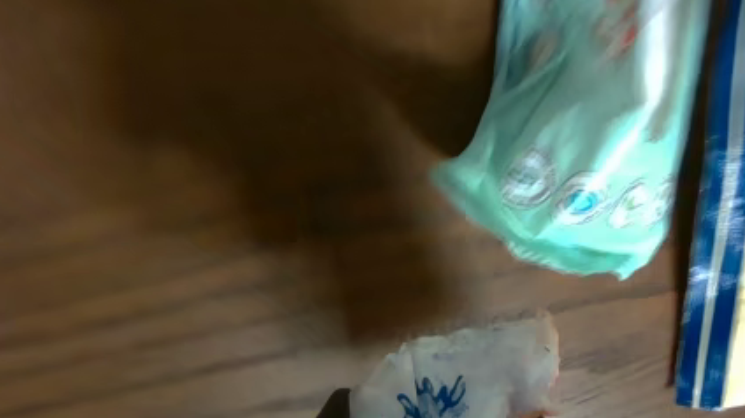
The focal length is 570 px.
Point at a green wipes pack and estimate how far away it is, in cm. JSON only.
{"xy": [559, 178], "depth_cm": 12.7}
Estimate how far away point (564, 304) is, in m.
0.173
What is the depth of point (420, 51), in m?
0.156
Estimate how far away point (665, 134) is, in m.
0.127
